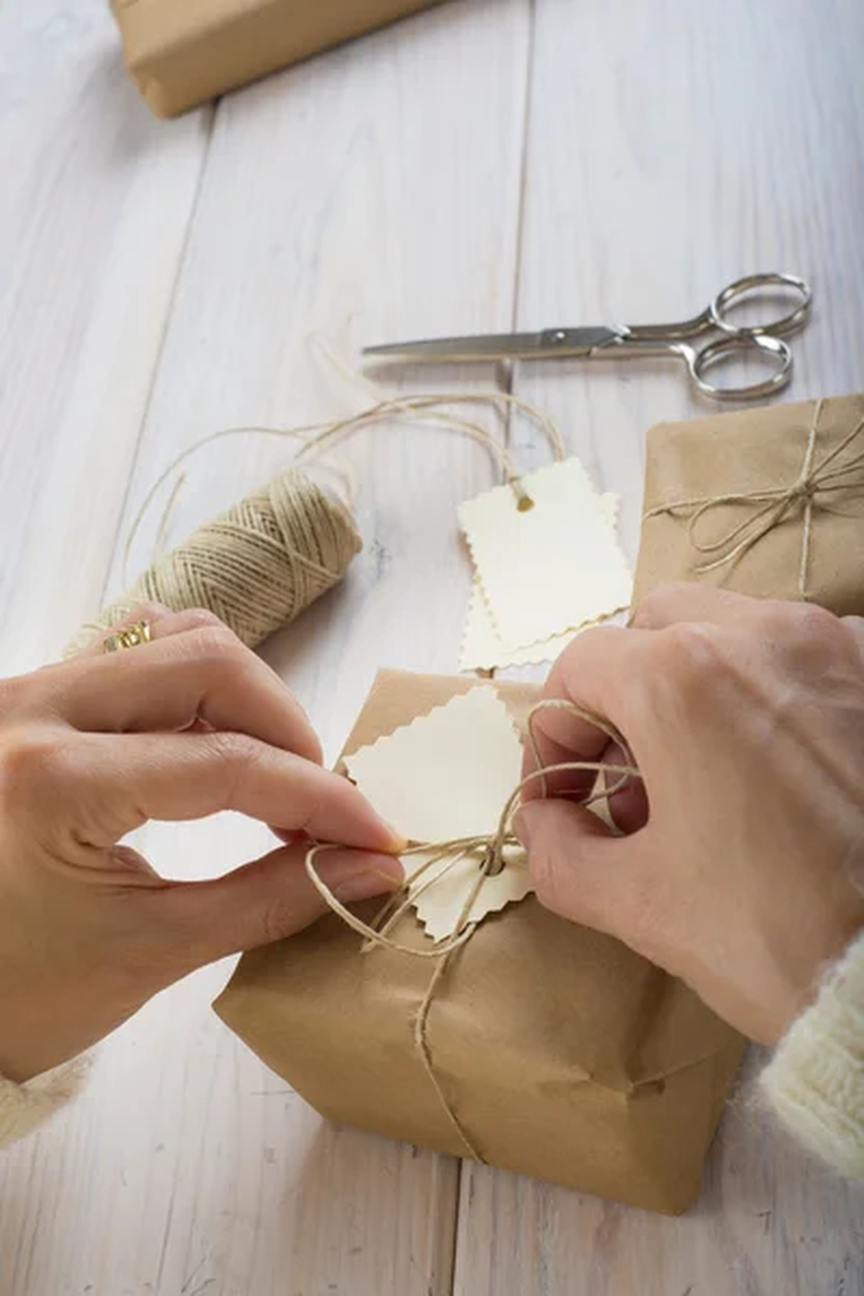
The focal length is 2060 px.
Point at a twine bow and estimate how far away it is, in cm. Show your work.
Pixel: (484, 867)
Edges: (415, 1044), (579, 707)
Size in the image = sqrt((579 - 415)**2 + (1044 - 707)**2) = 375 px
Actual size ~ 10.8 cm
Depth = focal length * actual size / size in the image = 2060 * 10.8 / 375 = 59.3 cm
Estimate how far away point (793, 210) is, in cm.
80.7
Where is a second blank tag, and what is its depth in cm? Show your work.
Pixel: (545, 556)
Edges: (523, 478), (567, 629)
Size in the image = sqrt((567 - 523)**2 + (629 - 478)**2) = 157 px
Actual size ~ 5.7 cm
Depth = focal length * actual size / size in the image = 2060 * 5.7 / 157 = 74.8 cm
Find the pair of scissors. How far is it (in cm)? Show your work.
Pixel: (649, 342)
Edges: (363, 355), (804, 320)
Size in the image = sqrt((804 - 363)**2 + (355 - 320)**2) = 442 px
Actual size ~ 16.7 cm
Depth = focal length * actual size / size in the image = 2060 * 16.7 / 442 = 77.8 cm
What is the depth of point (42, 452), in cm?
84.3
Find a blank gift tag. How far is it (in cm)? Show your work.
Pixel: (450, 800)
Edges: (441, 707), (452, 934)
Size in the image = sqrt((452 - 441)**2 + (934 - 707)**2) = 227 px
Actual size ~ 6.9 cm
Depth = focal length * actual size / size in the image = 2060 * 6.9 / 227 = 62.6 cm
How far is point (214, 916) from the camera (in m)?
0.595
